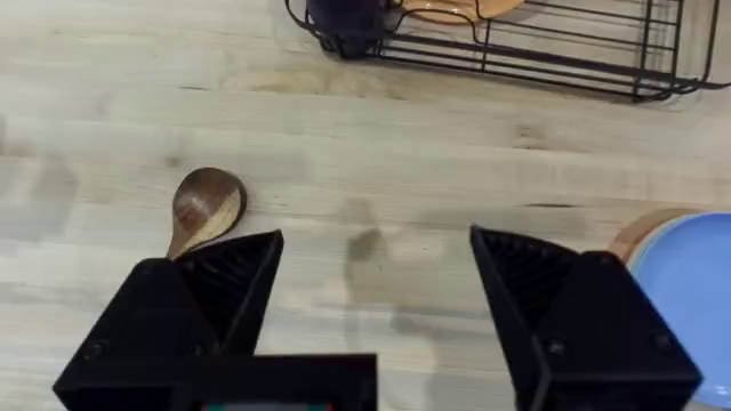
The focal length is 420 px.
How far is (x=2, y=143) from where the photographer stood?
1.527 ft

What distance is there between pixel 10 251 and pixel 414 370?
45.1 cm

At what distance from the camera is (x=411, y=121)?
0.447m

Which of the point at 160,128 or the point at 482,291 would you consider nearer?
the point at 482,291

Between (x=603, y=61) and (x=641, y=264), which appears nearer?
(x=641, y=264)

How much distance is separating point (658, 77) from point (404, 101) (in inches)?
9.61

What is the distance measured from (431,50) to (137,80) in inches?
12.88

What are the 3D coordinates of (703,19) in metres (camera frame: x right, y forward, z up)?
(0.352, 0.442, 0.191)

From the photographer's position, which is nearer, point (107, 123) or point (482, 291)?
point (482, 291)

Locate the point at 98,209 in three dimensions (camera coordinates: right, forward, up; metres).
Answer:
(-0.295, 0.453, -0.011)

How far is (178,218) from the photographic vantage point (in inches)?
17.25

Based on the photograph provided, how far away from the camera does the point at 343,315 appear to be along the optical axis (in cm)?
43.2

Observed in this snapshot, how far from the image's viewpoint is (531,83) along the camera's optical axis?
0.445 m

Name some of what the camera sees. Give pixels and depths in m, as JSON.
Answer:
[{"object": "spoon", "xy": [205, 210], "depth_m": 0.440}, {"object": "rack", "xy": [548, 51], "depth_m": 0.449}]

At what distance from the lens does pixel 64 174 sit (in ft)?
1.505

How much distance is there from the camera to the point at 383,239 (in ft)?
1.433

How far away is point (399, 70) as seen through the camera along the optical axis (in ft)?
1.487

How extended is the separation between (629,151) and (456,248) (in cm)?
20.7
